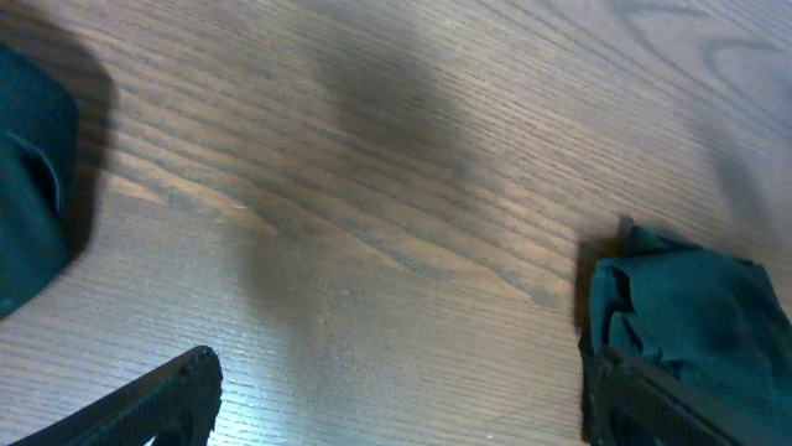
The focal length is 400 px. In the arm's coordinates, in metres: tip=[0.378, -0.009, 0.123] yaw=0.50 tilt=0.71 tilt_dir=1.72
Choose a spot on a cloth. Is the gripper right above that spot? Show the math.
Cloth: at (37, 104)
Spot straight below the gripper: (327, 332)
Error right in the picture ≈ -0.126 m
Error up in the picture ≈ 0.091 m
Picture right, in the arm's axes = (cos(yaw), sin(yaw)) = (cos(0.50), sin(0.50)) = (0.878, 0.479)
Picture up, in the arm's axes = (-sin(yaw), cos(yaw)) = (-0.479, 0.878)
Move = error right × picture right + error up × picture up = -0.126 × (0.878, 0.479) + 0.091 × (-0.479, 0.878) = (-0.154, 0.020) m
Target = tip + move = (0.378, -0.009) + (-0.154, 0.020) = (0.224, 0.011) m
Distance to move = √((-0.154)² + 0.020²) = 0.155 m
Lined up (within 0.02 m)? 0.155 ≥ 0.02, so no
